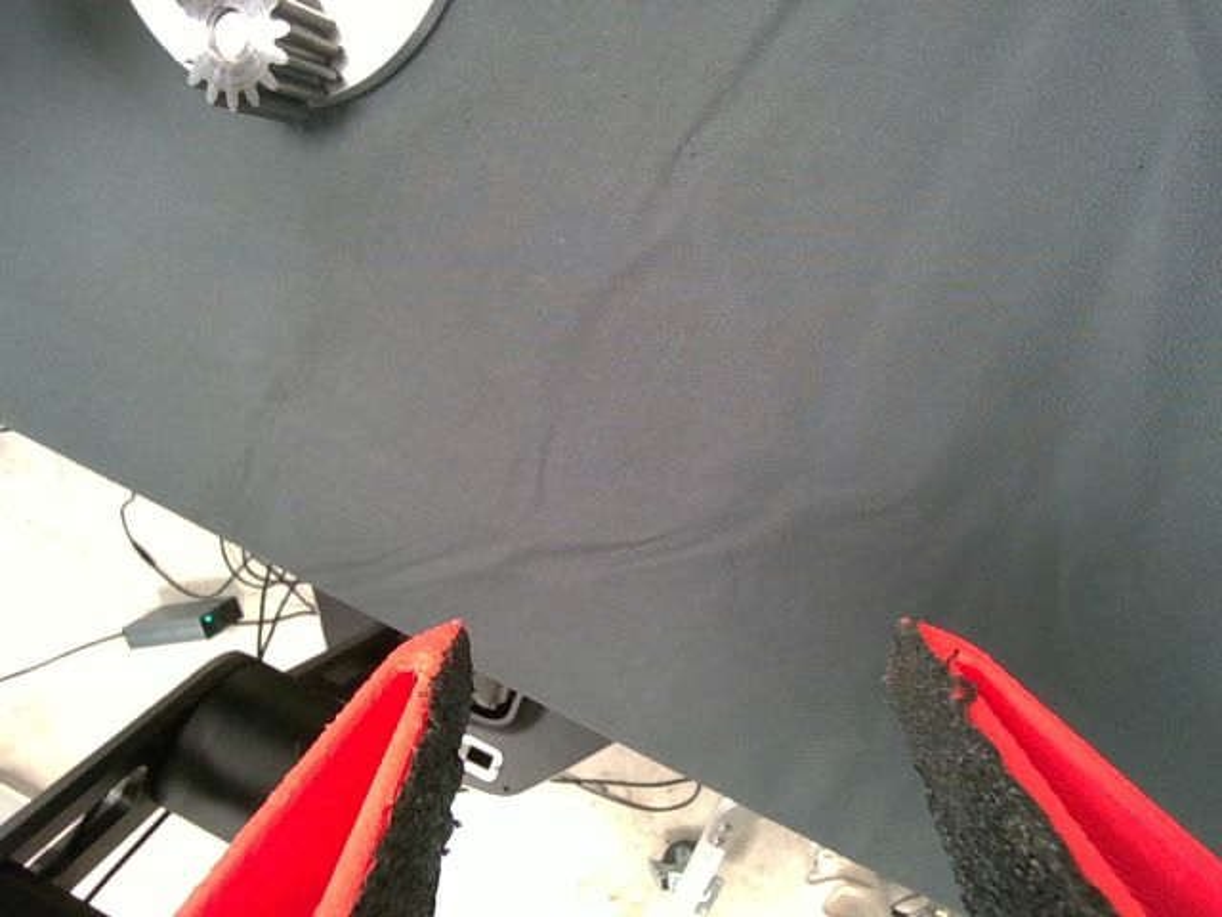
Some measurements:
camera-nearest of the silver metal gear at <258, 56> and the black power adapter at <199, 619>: the silver metal gear
